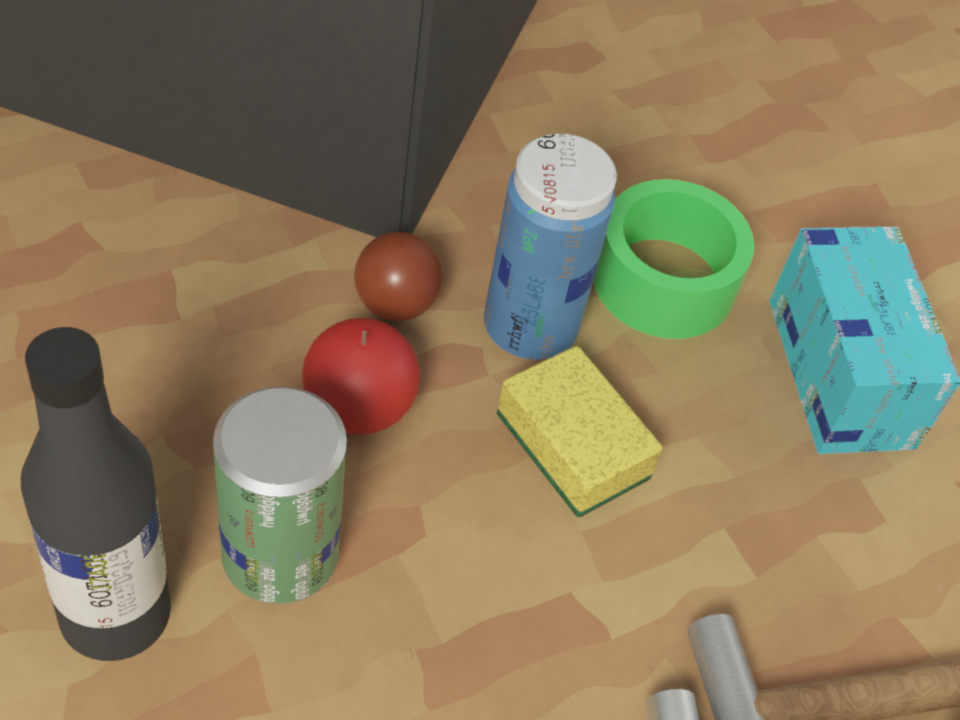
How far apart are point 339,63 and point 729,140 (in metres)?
0.341

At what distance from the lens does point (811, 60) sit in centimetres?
110.9

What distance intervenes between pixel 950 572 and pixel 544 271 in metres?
0.304

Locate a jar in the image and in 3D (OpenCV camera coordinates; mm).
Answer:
(549, 245), at (40, -66, 802)

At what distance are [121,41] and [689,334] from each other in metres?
0.412

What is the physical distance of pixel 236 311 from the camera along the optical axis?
89.1cm

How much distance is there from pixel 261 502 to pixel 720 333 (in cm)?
37.3

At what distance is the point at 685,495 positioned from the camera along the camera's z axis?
0.846m

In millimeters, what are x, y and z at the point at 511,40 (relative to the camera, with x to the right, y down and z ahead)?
(24, -244, 1062)

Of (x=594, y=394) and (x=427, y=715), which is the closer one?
(x=427, y=715)

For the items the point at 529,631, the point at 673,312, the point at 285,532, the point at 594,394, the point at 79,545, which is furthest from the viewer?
the point at 673,312

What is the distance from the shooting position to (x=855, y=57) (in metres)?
1.118

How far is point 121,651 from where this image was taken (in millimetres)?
734

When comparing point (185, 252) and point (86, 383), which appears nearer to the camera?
point (86, 383)

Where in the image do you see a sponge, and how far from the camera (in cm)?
[578,430], 82.2 cm

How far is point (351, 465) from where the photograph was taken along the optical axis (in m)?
0.832

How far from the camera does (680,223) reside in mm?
956

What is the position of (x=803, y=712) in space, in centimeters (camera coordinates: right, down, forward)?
(17.3, 18.8, 74.3)

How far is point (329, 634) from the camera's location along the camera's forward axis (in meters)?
0.765
